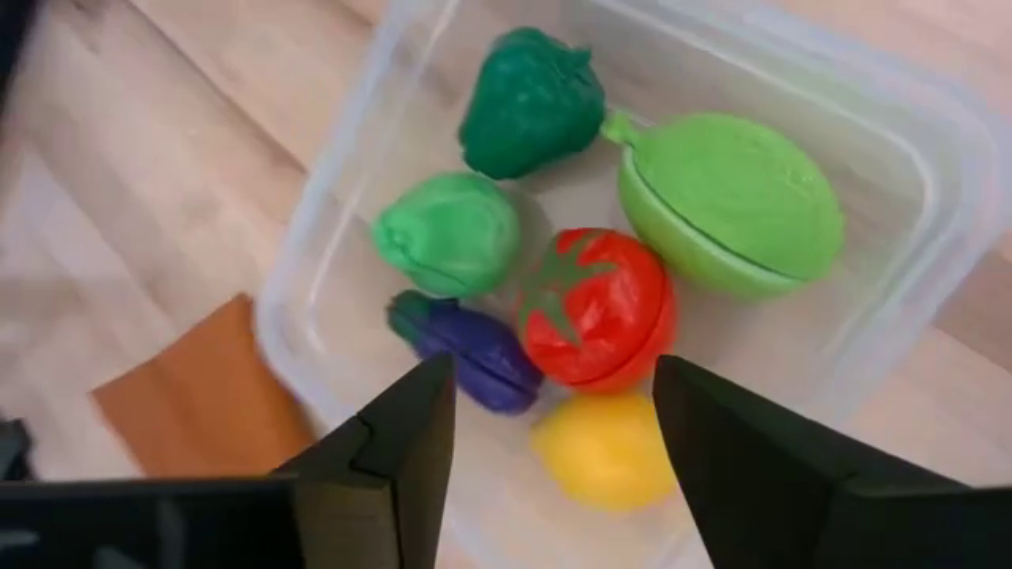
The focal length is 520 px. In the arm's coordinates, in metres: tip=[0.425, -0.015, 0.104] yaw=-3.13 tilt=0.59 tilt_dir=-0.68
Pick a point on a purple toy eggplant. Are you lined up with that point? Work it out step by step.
Purple toy eggplant: at (440, 326)
Going straight down, the gripper lands at: (611, 354)
Gap right in the image ≈ -0.072 m
Gap up in the image ≈ 0.005 m
Image right, in the arm's axes = (cos(yaw), sin(yaw)) = (cos(-3.13), sin(-3.13)) = (-1.000, -0.012)
Image up, in the arm's axes = (-sin(yaw), cos(yaw)) = (0.012, -1.000)
Move = gap right × image right + gap up × image up = -0.072 × (-1.000, -0.012) + 0.005 × (0.012, -1.000) = (0.072, -0.004) m
Goal = tip + move = (0.425, -0.015) + (0.072, -0.004) = (0.497, -0.019) m
Distance to move = √(0.072² + (-0.004)²) = 0.072 m
Lined up (within 0.02 m)? 0.072 ≥ 0.02, so no
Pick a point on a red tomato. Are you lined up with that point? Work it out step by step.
Red tomato: at (595, 318)
Going straight down, the gripper lands at: (611, 354)
Gap right in the image ≈ -0.005 m
Gap up in the image ≈ 0.010 m
Image right, in the arm's axes = (cos(yaw), sin(yaw)) = (cos(-3.13), sin(-3.13)) = (-1.000, -0.012)
Image up, in the arm's axes = (-sin(yaw), cos(yaw)) = (0.012, -1.000)
Move = gap right × image right + gap up × image up = -0.005 × (-1.000, -0.012) + 0.010 × (0.012, -1.000) = (0.005, -0.010) m
Goal = tip + move = (0.425, -0.015) + (0.005, -0.010) = (0.430, -0.025) m
Distance to move = √(0.005² + (-0.010)²) = 0.011 m
Lined up (within 0.02 m)? 0.011 < 0.02, so yes
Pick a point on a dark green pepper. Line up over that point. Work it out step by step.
Dark green pepper: at (535, 109)
Going straight down, the gripper lands at: (611, 354)
Gap right in the image ≈ -0.027 m
Gap up in the image ≈ 0.077 m
Image right, in the arm's axes = (cos(yaw), sin(yaw)) = (cos(-3.13), sin(-3.13)) = (-1.000, -0.012)
Image up, in the arm's axes = (-sin(yaw), cos(yaw)) = (0.012, -1.000)
Move = gap right × image right + gap up × image up = -0.027 × (-1.000, -0.012) + 0.077 × (0.012, -1.000) = (0.028, -0.077) m
Goal = tip + move = (0.425, -0.015) + (0.028, -0.077) = (0.453, -0.092) m
Distance to move = √(0.028² + (-0.077)²) = 0.082 m
Already lined up (within 0.02 m)? 0.082 ≥ 0.02, so no
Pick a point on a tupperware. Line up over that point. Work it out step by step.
Tupperware: at (902, 136)
Going straight down, the gripper lands at: (611, 354)
Gap right in the image ≈ 0.080 m
Gap up in the image ≈ 0.069 m
Image right, in the arm's axes = (cos(yaw), sin(yaw)) = (cos(-3.13), sin(-3.13)) = (-1.000, -0.012)
Image up, in the arm's axes = (-sin(yaw), cos(yaw)) = (0.012, -1.000)
Move = gap right × image right + gap up × image up = 0.080 × (-1.000, -0.012) + 0.069 × (0.012, -1.000) = (-0.079, -0.070) m
Goal = tip + move = (0.425, -0.015) + (-0.079, -0.070) = (0.346, -0.085) m
Distance to move = √((-0.079)² + (-0.070)²) = 0.106 m
Already lined up (within 0.02 m)? 0.106 ≥ 0.02, so no
